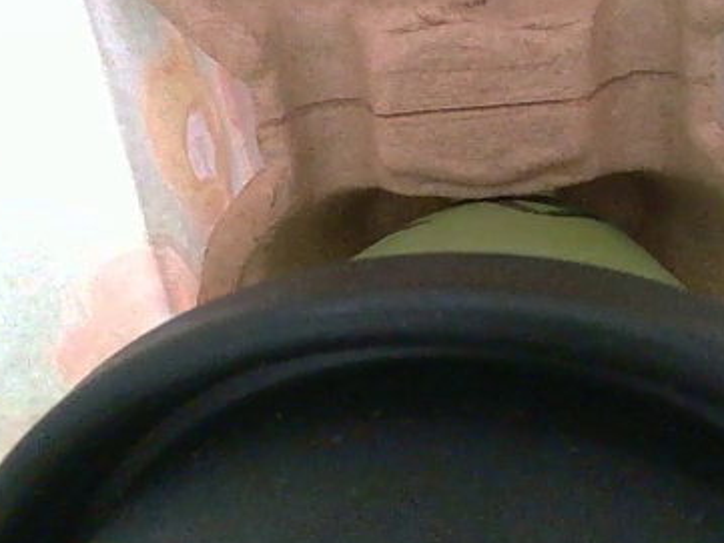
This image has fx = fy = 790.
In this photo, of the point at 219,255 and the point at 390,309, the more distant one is the point at 219,255.
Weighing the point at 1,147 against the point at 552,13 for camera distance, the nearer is the point at 552,13.
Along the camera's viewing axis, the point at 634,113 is 13.8 centimeters out.
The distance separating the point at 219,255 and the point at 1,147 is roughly 7.9 centimeters.
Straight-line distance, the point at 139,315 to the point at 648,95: 12.8 centimeters.
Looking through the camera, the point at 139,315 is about 19.6 centimeters away.
